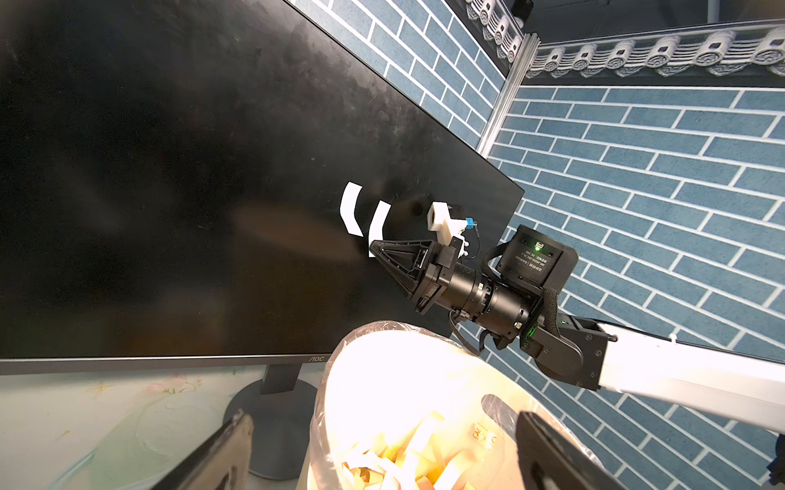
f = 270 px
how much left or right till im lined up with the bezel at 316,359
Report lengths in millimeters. left: 102 millimeters
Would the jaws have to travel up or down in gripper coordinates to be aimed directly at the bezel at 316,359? down
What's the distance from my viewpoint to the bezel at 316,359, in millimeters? 418 millimeters
